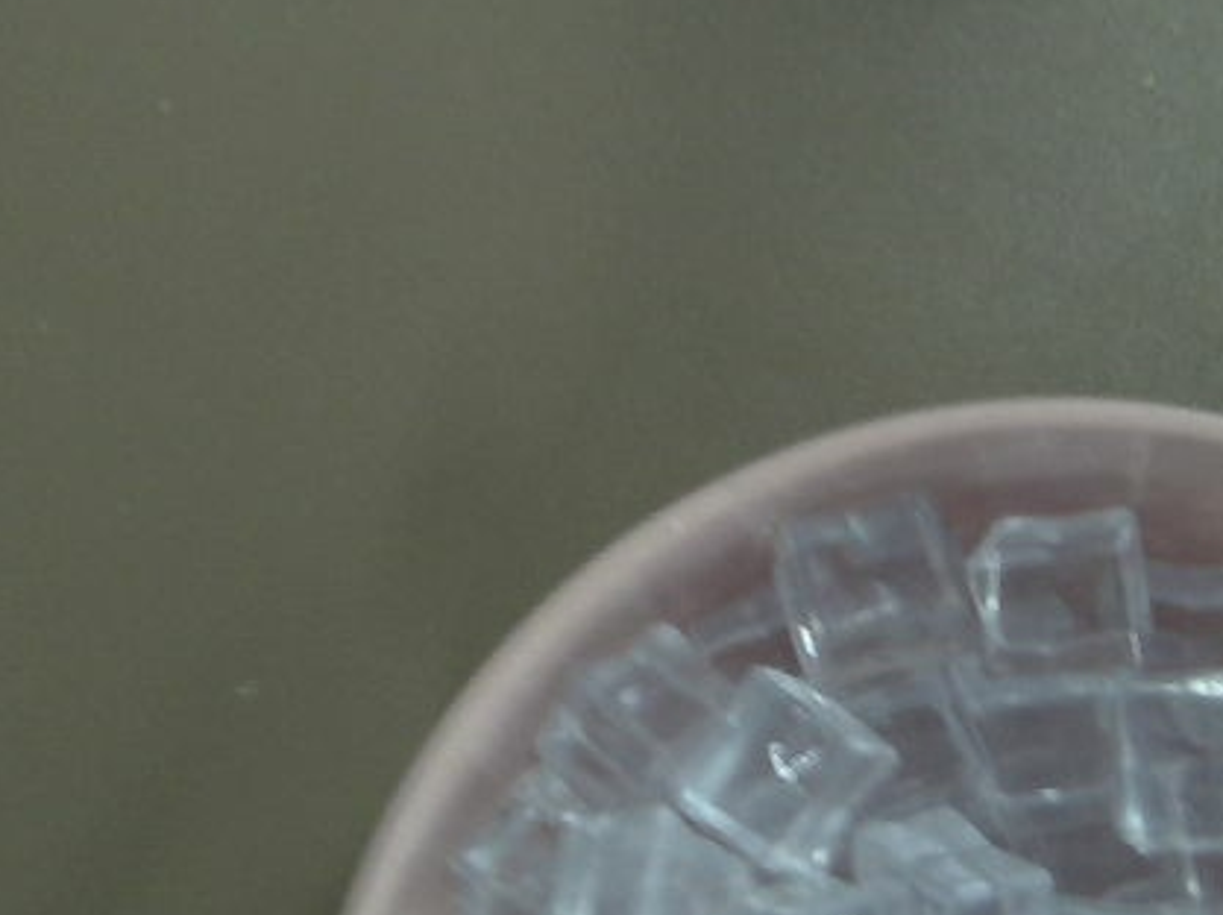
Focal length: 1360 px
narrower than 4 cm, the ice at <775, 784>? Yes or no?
yes

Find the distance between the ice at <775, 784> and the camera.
The range from the camera to the ice at <775, 784> is 202 mm.

